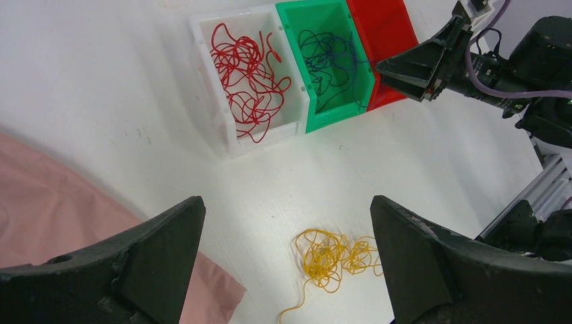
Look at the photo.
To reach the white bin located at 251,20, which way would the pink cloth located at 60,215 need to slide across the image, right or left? right
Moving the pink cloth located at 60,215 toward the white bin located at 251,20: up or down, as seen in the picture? up
